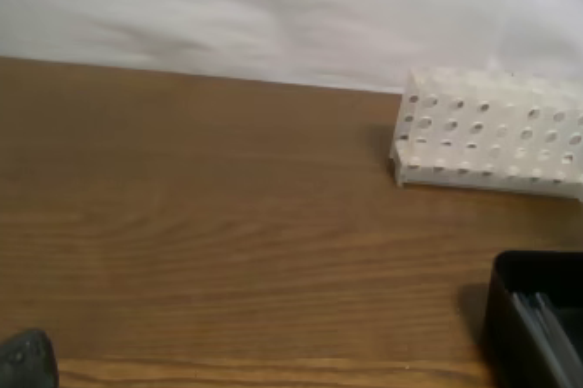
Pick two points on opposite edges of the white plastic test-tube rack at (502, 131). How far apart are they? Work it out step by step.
True size ≈ 10.3 cm
Edges: (503, 189), (512, 75)
Size in pixels = √((512 − 503)² + (189 − 75)²) = 114 px
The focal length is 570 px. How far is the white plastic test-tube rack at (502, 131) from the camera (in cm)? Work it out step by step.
Depth = focal length × true size / size in pixels = 570 × 10.3 / 114 = 51.5 cm
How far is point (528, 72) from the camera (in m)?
0.672
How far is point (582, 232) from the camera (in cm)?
47.1
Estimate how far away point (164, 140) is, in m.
0.502
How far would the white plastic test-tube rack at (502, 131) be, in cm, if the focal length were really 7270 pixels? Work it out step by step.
Depth = focal length × true size / size in pixels = 7270 × 10.3 / 114 = 656.9 cm
